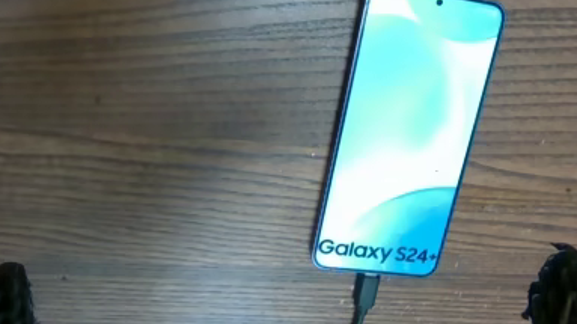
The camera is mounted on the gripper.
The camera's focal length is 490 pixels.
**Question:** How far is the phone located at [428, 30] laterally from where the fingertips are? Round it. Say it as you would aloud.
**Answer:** right by eight centimetres

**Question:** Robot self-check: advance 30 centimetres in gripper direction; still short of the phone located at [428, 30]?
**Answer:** no

